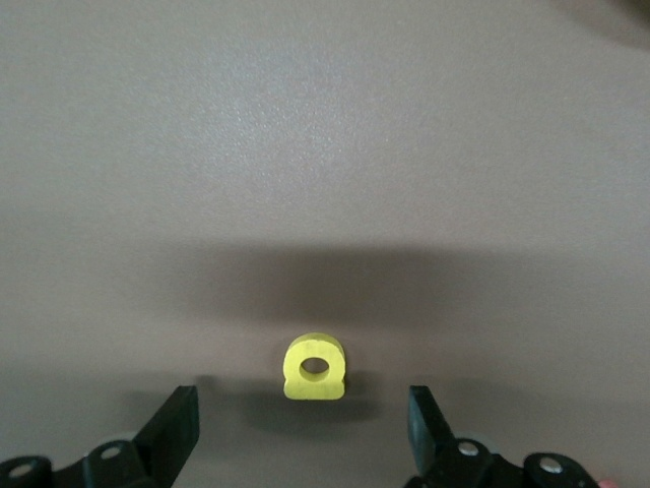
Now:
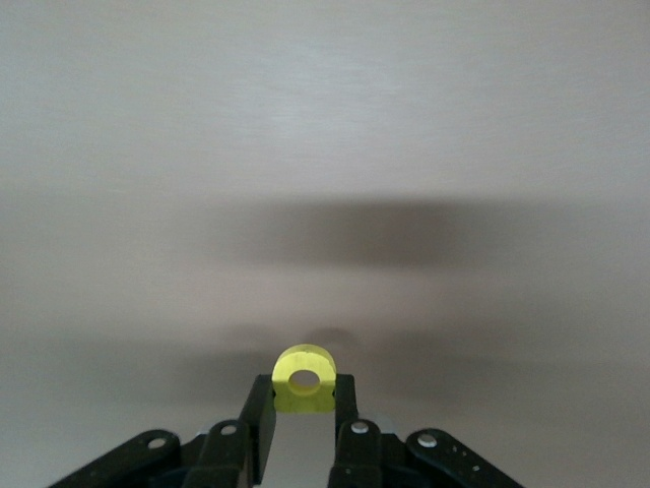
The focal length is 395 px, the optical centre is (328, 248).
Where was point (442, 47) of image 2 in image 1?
out of view
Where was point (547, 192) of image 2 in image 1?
[365, 104]
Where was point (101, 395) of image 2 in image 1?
out of view
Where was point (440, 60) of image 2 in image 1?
out of view
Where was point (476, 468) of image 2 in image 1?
on the gripper
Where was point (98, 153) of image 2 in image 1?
out of view
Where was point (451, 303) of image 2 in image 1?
[258, 230]
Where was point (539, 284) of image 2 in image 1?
[358, 212]
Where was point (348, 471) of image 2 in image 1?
on the gripper
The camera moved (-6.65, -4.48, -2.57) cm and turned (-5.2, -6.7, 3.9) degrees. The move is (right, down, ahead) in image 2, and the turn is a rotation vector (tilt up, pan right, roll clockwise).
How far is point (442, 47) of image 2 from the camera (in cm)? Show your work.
Match in image 1: out of view, so can't triangulate
Depth by eye ≈ 15.7 cm
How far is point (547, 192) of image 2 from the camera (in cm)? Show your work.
Match in image 1: (365, 104)
Lens distortion: small
With the camera's turn undone = (365, 104) rotated by (5.2, 6.7, -3.9) degrees = (403, 55)
Parallax in x = 403 - 547 = -144 px
Pixels from centre = 403 - 328 = 75 px
Depth = (focal length × move right - pixels from centre × move ahead) / parallax = (395 × (-6.65) - 75 × (-2.57)) / (-144) = (-2626.75 - (-192.75)) / (-144) = -2434 / (-144) = 16.9 cm
